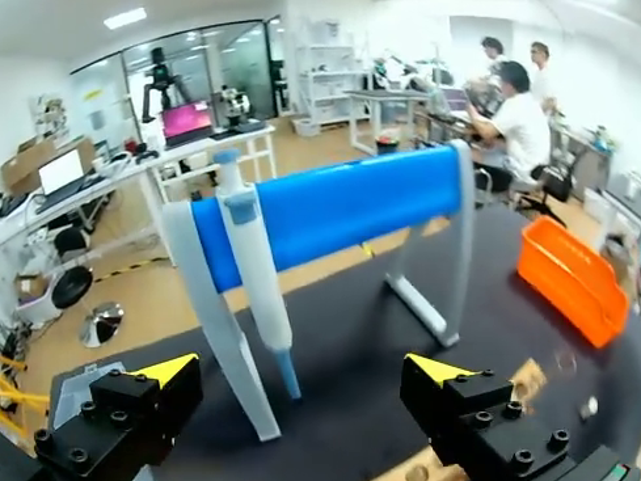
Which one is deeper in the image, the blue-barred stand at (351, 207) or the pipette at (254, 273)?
blue-barred stand
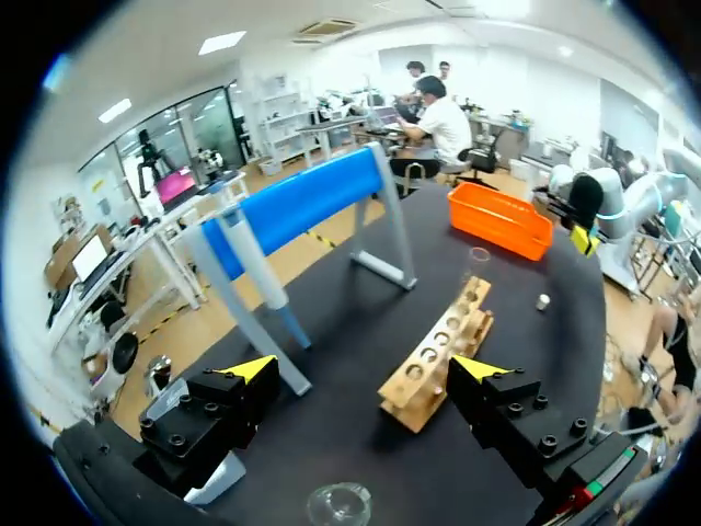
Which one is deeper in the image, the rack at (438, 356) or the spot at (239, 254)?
rack at (438, 356)
